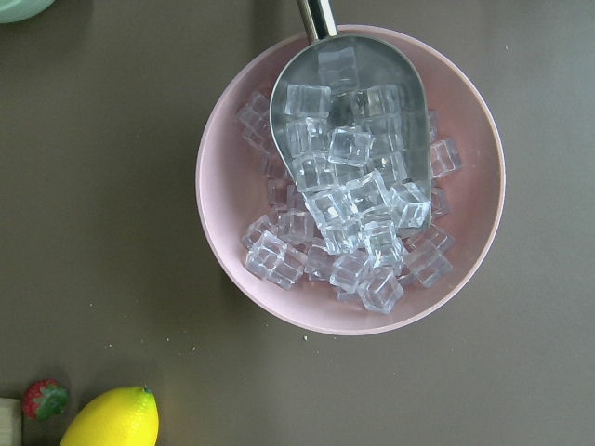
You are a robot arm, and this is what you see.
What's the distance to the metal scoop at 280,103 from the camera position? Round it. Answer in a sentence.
Looking through the camera, the metal scoop at 280,103 is about 28 cm away.
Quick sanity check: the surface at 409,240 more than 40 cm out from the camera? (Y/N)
N
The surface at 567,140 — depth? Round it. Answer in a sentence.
The estimated depth of the surface at 567,140 from the camera is 37 cm.
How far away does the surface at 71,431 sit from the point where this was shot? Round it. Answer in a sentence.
In this image, the depth of the surface at 71,431 is roughly 33 cm.
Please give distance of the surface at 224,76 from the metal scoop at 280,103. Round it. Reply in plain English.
Straight-line distance, the surface at 224,76 to the metal scoop at 280,103: 12 cm.
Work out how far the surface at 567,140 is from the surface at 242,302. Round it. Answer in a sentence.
The real-world distance between the surface at 567,140 and the surface at 242,302 is approximately 32 cm.
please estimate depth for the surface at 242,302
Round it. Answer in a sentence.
The image puts the surface at 242,302 at a depth of 38 cm.
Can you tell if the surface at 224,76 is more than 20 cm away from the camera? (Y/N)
Y
